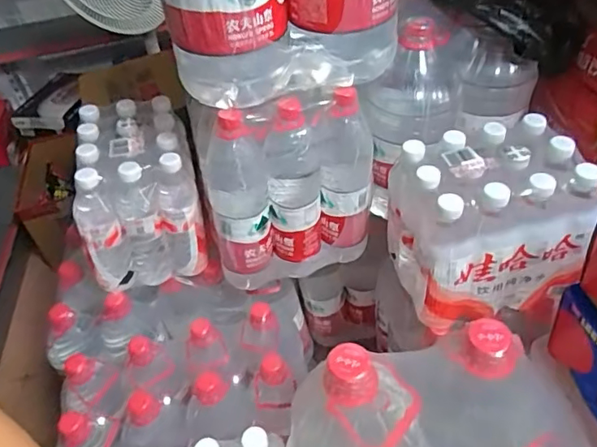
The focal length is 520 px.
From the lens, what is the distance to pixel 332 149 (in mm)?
755

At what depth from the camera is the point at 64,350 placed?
3.003ft

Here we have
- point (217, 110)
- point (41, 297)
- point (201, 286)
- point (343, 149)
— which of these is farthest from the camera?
point (41, 297)

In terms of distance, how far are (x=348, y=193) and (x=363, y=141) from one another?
0.08m

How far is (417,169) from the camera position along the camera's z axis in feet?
2.30

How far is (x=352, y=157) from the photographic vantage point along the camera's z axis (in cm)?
77.8

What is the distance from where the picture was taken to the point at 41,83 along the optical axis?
2.18 metres

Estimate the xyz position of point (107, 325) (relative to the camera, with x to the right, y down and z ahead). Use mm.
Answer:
(-340, 181, 955)

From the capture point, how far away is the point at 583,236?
27.36 inches

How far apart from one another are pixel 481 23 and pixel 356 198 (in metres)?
0.35

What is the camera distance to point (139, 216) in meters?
0.80

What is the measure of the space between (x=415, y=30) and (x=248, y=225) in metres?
0.38

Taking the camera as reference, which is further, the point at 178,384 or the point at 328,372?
the point at 178,384

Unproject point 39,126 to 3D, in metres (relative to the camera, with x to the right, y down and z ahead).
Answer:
(-0.966, -0.362, 1.945)

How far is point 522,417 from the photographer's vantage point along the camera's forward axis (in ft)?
2.14

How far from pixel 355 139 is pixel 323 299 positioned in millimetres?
395

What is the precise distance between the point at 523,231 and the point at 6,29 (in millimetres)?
2135

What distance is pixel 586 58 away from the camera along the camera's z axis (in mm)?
800

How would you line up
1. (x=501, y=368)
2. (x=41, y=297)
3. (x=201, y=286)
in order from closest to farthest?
1. (x=501, y=368)
2. (x=201, y=286)
3. (x=41, y=297)

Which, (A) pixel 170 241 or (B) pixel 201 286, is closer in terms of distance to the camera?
(A) pixel 170 241

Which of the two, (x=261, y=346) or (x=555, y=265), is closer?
(x=555, y=265)

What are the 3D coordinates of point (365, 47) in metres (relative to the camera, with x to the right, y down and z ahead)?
(0.091, -0.240, 0.697)

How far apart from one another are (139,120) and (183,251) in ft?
0.79
